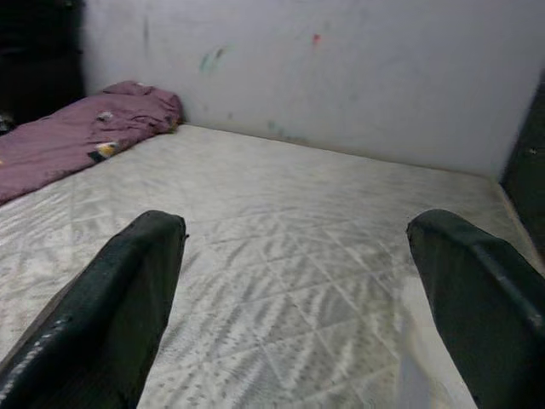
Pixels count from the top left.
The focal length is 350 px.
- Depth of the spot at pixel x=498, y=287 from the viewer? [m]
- Approximately 0.065m
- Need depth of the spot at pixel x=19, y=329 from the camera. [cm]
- Approximately 53.1cm
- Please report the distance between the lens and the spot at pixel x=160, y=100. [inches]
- Approximately 54.8in
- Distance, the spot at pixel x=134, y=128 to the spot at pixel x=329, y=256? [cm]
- Approximately 91.6cm
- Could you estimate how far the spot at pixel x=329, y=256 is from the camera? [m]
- Approximately 0.726m
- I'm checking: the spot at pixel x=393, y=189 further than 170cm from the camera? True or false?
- False
